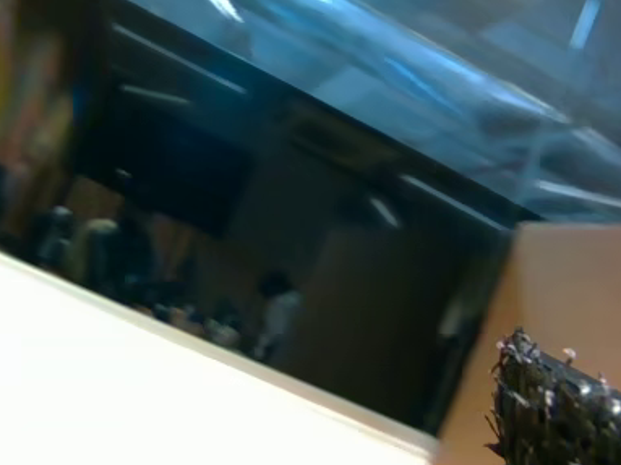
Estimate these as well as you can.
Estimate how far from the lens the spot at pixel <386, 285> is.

Around 968 millimetres

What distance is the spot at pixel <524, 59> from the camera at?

Around 1405 millimetres

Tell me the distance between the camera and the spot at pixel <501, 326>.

Around 860 millimetres

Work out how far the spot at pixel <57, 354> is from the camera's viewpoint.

Around 701 millimetres

